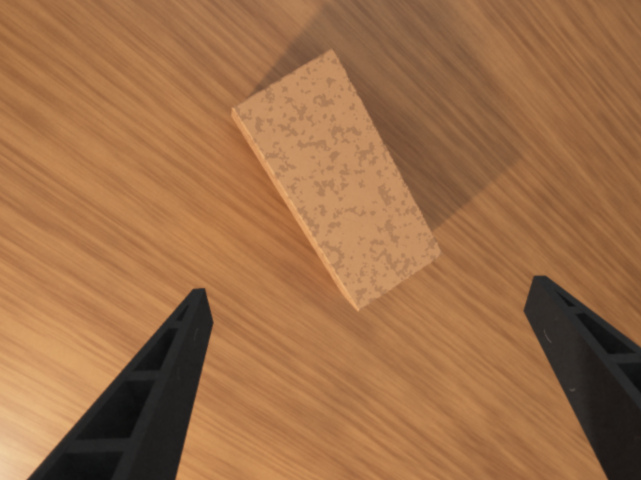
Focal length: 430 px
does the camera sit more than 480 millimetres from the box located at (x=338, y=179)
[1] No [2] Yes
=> [1]
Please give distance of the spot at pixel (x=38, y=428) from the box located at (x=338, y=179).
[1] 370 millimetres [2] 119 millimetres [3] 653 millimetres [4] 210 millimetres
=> [4]
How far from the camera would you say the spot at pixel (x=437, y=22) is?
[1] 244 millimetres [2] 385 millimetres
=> [1]
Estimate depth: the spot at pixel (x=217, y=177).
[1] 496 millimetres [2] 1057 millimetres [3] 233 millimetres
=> [3]
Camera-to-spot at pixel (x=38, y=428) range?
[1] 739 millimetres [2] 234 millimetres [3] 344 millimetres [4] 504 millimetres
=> [2]
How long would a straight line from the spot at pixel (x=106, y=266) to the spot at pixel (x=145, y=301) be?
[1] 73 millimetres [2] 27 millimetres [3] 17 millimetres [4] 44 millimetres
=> [2]
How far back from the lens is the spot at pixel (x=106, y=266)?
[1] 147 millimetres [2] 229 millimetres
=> [2]
